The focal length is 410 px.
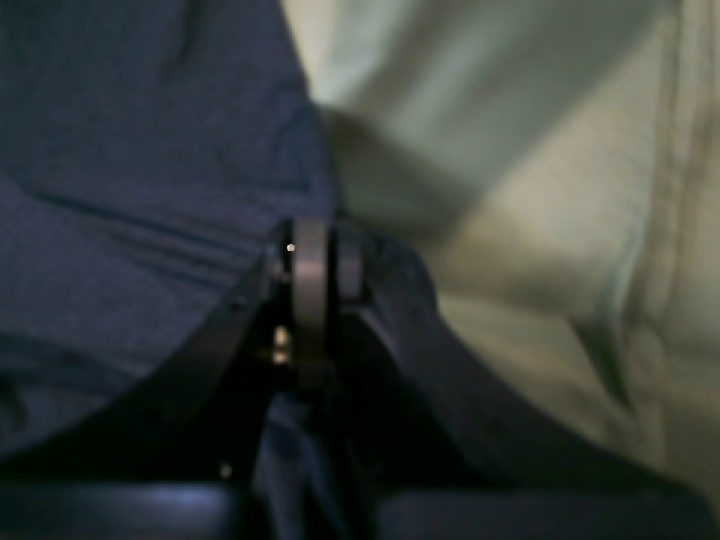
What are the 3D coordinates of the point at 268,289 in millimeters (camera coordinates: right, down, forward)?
(-20, 4, 88)

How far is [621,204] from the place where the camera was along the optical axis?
164 millimetres

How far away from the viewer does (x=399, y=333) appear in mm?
74

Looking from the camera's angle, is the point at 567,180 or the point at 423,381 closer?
the point at 423,381

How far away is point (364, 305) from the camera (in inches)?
3.45

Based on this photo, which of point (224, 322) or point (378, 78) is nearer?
point (224, 322)

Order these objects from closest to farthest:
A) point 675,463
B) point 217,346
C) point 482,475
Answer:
point 482,475 → point 217,346 → point 675,463

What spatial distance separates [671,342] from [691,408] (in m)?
0.024

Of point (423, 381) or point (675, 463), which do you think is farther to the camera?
point (675, 463)

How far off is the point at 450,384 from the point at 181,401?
0.132 feet

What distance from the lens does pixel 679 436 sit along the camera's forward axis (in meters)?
0.155

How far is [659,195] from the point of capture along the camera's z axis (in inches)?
6.44

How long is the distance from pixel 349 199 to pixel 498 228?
0.060 meters

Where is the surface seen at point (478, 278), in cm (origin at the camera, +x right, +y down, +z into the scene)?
(4.6, 0.3, 16.6)

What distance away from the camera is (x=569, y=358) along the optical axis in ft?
0.525

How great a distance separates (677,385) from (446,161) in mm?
117

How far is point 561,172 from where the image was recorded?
0.549 feet

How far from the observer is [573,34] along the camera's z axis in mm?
173

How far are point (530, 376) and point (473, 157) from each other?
0.087 m

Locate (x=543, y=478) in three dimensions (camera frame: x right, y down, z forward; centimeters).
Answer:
(2.1, 2.4, 5.0)

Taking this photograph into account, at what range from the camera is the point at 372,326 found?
0.080m

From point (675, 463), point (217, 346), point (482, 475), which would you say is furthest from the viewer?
point (675, 463)
